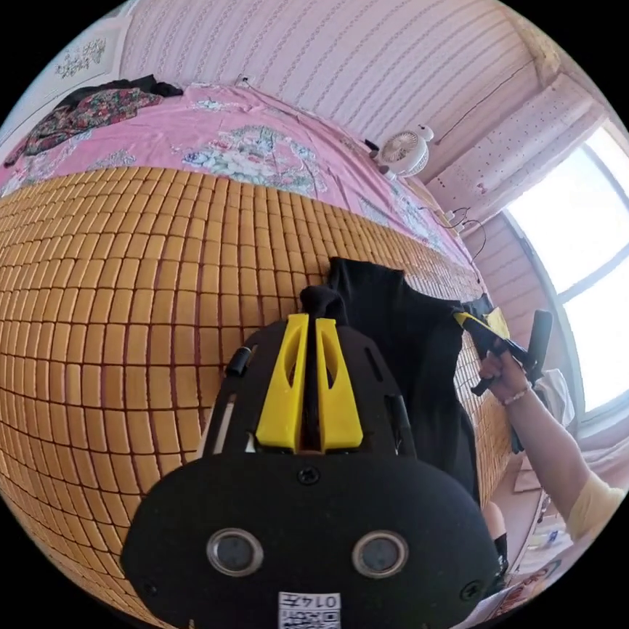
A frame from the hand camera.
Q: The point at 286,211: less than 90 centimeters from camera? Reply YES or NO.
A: YES
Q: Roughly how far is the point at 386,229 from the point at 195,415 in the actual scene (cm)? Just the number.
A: 63.6
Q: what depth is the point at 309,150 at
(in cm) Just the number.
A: 59.1
